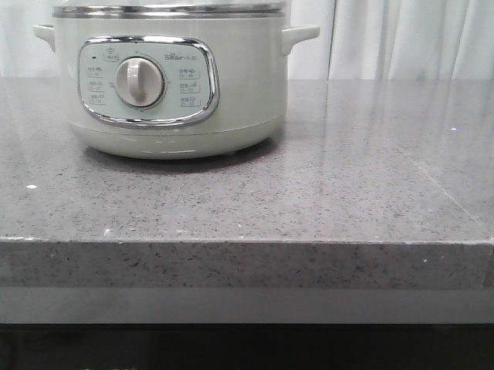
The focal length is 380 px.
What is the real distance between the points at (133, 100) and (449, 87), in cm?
77.0
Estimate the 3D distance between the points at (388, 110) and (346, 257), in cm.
68.7
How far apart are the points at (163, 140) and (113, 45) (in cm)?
8.5
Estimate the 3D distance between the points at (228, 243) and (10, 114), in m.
0.852
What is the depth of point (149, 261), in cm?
25.8
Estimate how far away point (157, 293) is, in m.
0.292
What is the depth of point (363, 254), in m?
0.254
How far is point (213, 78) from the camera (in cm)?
32.6
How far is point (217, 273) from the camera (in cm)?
26.1
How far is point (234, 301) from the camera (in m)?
0.295
